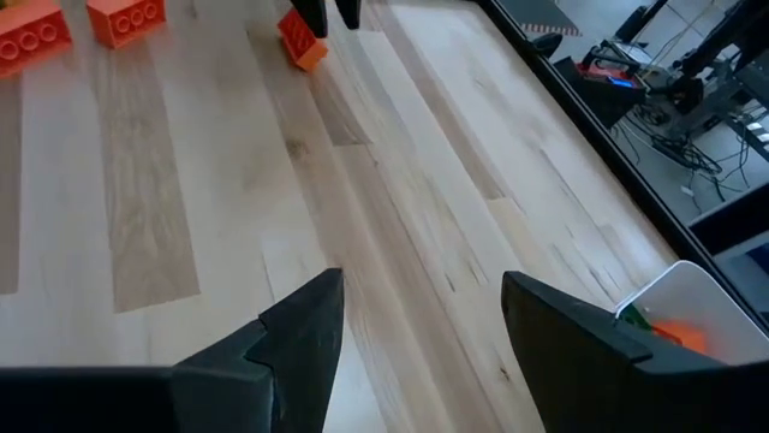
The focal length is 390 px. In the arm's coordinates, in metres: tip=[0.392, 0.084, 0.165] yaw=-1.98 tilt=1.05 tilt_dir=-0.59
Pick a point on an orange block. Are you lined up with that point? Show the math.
Orange block: at (124, 18)
Spot straight below the gripper: (324, 412)
Error right in the picture ≈ -0.212 m
Error up in the picture ≈ 0.287 m
Picture right, in the arm's axes = (cos(yaw), sin(yaw)) = (cos(-1.98), sin(-1.98)) = (-0.398, -0.917)
Picture up, in the arm's axes = (-sin(yaw), cos(yaw)) = (0.917, -0.398)
Move = error right × picture right + error up × picture up = -0.212 × (-0.398, -0.917) + 0.287 × (0.917, -0.398) = (0.348, 0.080) m
Target = tip + move = (0.392, 0.084) + (0.348, 0.080) = (0.740, 0.164) m
Length of the move = √(0.348² + 0.080²) = 0.357 m
Lined up (within 0.02 m)? 0.357 ≥ 0.02, so no
